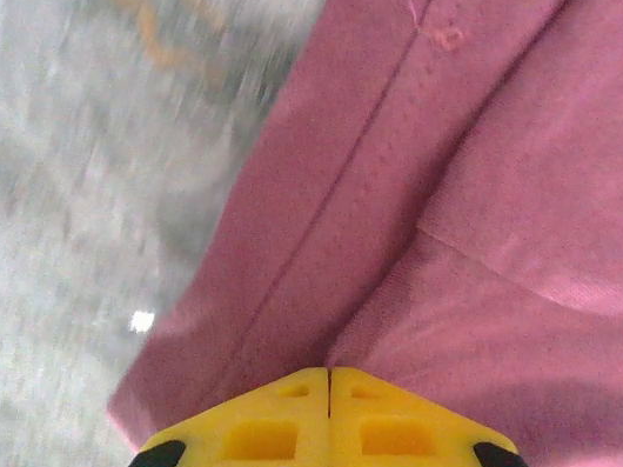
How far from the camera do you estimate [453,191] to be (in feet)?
0.285

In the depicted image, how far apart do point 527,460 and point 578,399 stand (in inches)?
0.71

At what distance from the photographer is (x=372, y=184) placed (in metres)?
0.086

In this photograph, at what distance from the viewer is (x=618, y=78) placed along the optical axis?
0.271 feet

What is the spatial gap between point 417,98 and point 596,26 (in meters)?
0.035

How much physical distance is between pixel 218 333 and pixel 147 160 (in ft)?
0.121

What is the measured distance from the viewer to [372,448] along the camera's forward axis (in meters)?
0.073

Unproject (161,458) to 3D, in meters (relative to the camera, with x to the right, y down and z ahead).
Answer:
(-0.020, 0.030, 0.061)

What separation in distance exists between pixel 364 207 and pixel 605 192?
47 mm

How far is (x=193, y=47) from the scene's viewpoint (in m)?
0.080

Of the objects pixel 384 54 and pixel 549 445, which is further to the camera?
pixel 549 445

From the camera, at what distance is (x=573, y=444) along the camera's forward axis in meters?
0.103

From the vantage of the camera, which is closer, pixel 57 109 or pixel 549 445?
pixel 57 109

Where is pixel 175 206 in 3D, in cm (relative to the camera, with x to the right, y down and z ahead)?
(-2.6, -0.5, 8.9)

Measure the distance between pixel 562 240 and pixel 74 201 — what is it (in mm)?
94

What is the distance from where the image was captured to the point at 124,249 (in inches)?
3.57

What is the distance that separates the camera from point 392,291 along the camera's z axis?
3.61 inches

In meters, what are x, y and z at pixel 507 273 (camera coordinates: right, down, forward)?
(0.039, 0.008, 0.090)

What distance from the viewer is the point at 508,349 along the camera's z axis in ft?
0.317
